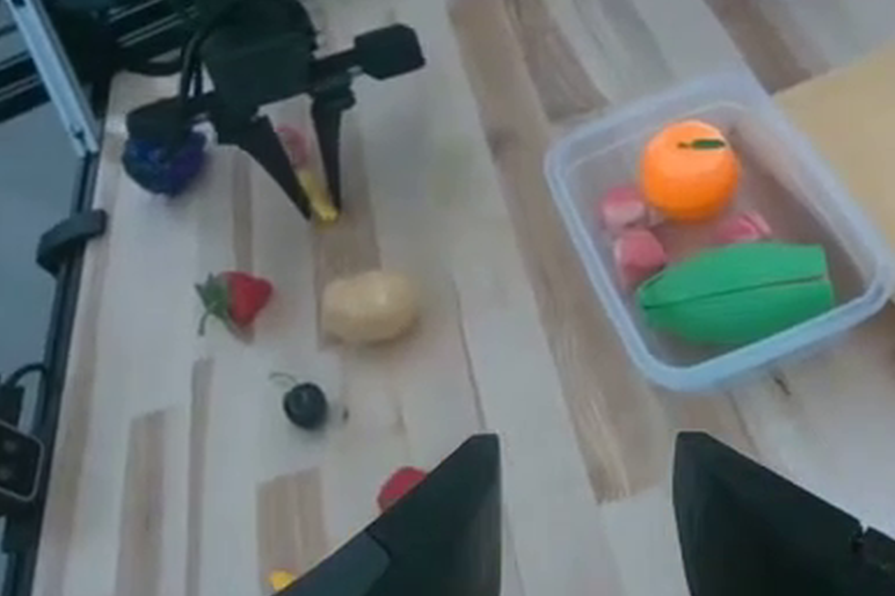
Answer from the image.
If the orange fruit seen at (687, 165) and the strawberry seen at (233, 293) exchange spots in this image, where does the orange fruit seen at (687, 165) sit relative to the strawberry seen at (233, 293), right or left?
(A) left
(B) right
A
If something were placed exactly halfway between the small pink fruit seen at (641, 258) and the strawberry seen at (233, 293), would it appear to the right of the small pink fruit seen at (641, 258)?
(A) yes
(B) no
B
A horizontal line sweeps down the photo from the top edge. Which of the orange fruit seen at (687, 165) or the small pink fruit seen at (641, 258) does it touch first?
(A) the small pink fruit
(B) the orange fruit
B
